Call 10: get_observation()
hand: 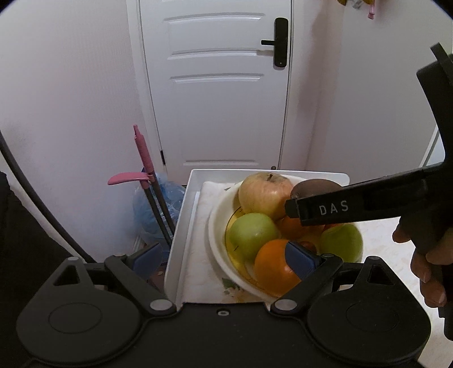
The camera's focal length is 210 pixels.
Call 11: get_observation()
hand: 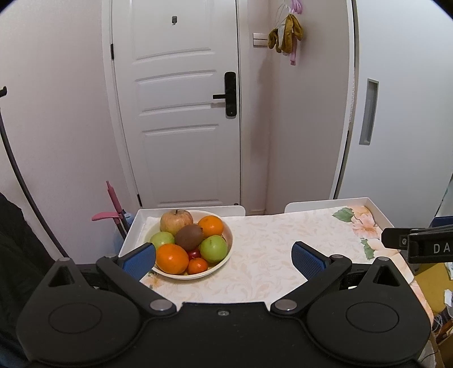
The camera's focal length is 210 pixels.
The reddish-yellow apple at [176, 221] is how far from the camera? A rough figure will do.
17 inches.

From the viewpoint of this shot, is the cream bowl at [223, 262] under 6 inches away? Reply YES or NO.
NO.

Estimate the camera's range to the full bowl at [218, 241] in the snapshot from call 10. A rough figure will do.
9 inches.

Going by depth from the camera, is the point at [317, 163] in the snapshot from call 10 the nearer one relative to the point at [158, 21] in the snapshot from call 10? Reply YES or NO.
NO.

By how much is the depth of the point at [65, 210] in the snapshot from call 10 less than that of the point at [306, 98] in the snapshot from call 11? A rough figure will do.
6 inches.

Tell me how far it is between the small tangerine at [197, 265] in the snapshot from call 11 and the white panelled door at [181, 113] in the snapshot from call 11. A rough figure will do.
42 inches.

